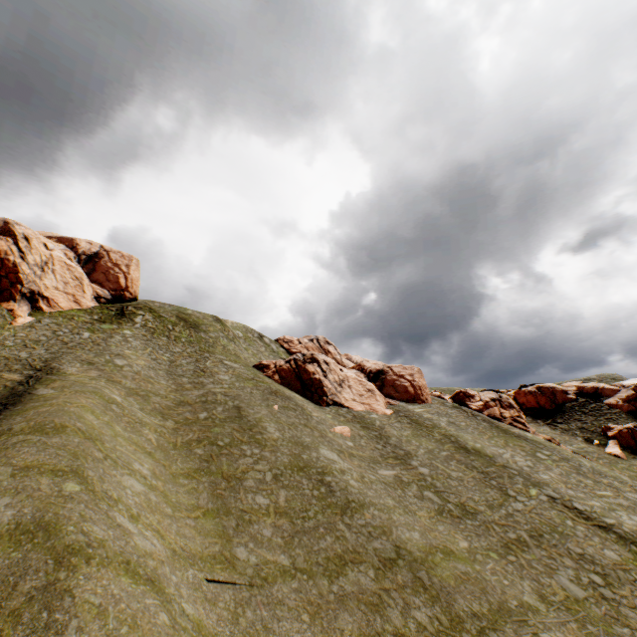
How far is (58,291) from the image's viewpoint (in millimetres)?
40469

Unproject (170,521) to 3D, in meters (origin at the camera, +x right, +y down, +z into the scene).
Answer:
(-6.70, 9.19, 14.45)

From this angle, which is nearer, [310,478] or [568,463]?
[310,478]

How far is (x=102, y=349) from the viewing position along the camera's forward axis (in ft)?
106

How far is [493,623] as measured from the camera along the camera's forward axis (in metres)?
14.3

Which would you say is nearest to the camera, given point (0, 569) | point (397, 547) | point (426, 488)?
point (0, 569)

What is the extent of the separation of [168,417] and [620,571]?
30813 mm

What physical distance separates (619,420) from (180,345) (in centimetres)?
6311

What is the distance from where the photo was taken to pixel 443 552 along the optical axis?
1788 centimetres

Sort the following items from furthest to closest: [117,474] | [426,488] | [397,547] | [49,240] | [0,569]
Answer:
[49,240] → [426,488] → [397,547] → [117,474] → [0,569]

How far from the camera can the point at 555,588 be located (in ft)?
56.1

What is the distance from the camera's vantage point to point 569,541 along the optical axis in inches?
810

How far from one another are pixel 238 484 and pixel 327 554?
648cm

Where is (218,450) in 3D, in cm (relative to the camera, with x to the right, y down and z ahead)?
(-692, 912, 2203)

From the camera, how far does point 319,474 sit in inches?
856

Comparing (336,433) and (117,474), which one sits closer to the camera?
(117,474)

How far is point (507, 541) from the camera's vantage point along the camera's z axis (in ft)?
66.1

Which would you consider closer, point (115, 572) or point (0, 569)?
point (0, 569)

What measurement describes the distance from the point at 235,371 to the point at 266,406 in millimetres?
9401

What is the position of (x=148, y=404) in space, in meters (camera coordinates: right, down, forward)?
(-13.52, 6.86, 25.38)

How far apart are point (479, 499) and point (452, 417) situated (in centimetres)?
1622

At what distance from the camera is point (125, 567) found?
33.0 feet

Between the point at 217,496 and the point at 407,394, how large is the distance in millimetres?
32149
